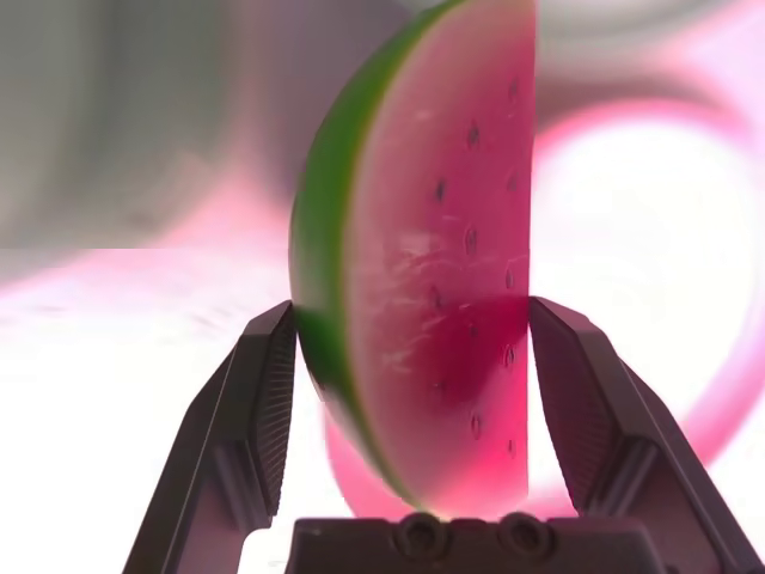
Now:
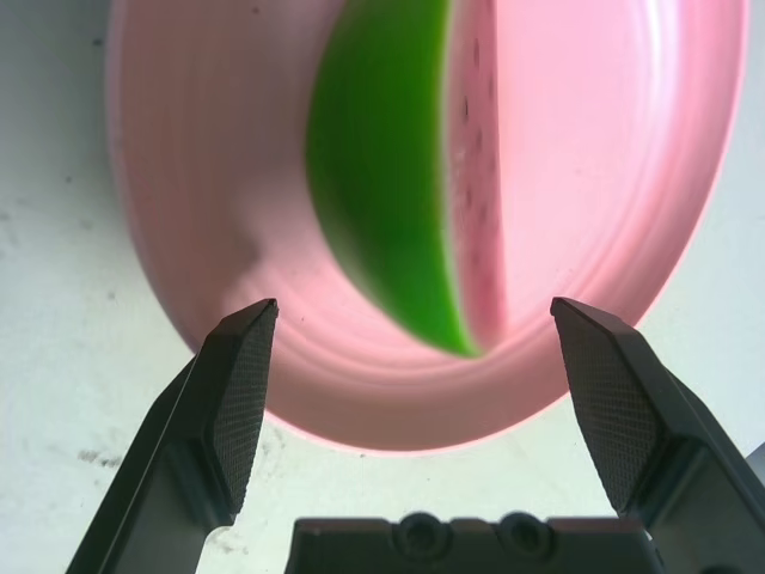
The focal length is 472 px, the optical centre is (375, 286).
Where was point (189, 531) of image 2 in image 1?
on the gripper
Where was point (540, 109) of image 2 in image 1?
[624, 331]
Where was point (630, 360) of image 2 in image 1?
on the gripper
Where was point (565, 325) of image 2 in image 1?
on the gripper
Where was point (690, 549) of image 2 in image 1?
on the gripper
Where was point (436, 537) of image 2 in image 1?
on the gripper
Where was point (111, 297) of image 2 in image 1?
hidden
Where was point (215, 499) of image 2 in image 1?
on the gripper
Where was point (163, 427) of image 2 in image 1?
on the gripper
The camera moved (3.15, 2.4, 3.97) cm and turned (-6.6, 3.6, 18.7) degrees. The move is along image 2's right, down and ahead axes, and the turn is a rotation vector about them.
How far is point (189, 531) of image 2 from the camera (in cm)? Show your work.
In image 1: it moves with the camera, so can't triangulate
Depth by eye: about 8.0 cm
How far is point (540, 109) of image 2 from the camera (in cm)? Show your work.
In image 1: (624, 331)
Lens distortion: small
With the camera's turn undone = (624, 331) rotated by (6.6, -3.6, -18.7) degrees = (581, 202)
Disparity in y = 202 - 109 = 93 px
Pixels from centre = 202 - 286 = -84 px
Depth = (focal length * move down - pixels from centre * move ahead) / disparity = (472 * 2.4 - (-84) * 3.97) / 93 = (1132.8 - (-333.48)) / 93 = 1466.28 / 93 = 15.8 cm
